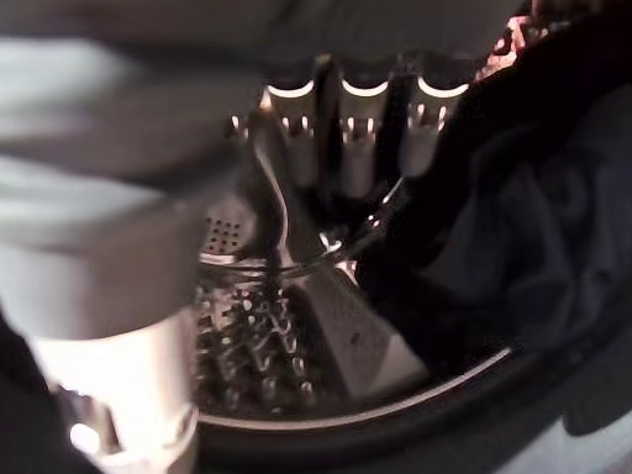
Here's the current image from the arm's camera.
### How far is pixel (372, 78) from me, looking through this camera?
Roughly 4.7 in from the viewpoint.

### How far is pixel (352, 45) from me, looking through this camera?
Roughly 2.8 in from the viewpoint.

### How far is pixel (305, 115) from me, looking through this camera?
Roughly 5.3 in from the viewpoint.

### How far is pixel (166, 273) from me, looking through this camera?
Roughly 2.7 in from the viewpoint.

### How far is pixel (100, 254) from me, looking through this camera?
Roughly 2.4 in from the viewpoint.

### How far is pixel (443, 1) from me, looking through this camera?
Roughly 2.6 in from the viewpoint.

